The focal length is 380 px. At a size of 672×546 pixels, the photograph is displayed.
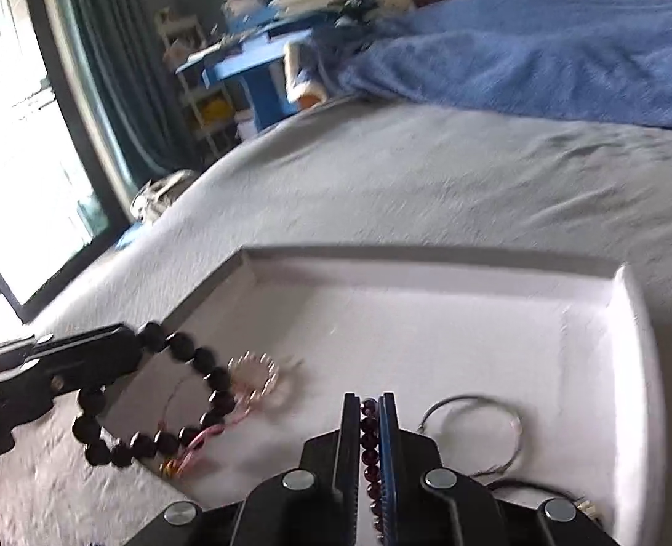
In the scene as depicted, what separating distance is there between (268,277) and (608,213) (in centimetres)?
32.4

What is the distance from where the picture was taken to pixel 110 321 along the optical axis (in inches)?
13.97

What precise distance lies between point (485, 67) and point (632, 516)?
34.58 inches

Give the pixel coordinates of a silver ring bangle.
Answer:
[475, 429]

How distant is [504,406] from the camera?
0.540 feet

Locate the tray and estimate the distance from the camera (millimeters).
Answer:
[635,343], 138 millimeters

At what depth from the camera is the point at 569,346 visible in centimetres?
18.0

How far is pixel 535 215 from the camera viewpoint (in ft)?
1.039

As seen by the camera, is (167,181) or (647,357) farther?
(167,181)

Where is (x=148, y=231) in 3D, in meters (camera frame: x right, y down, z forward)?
(-0.301, -0.073, 0.555)

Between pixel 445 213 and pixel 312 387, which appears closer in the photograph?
pixel 312 387

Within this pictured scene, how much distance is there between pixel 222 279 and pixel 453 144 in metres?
0.402

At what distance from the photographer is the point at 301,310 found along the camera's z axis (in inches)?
11.00

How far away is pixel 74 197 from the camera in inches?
66.69

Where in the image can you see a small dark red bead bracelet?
(370,466)

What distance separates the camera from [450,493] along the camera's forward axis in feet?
0.214

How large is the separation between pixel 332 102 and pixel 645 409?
0.925m

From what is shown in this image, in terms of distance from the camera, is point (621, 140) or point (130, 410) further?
point (621, 140)

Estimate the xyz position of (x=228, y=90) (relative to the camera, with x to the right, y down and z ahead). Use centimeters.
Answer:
(-65.1, -109.8, 202.2)

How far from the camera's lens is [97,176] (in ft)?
5.745
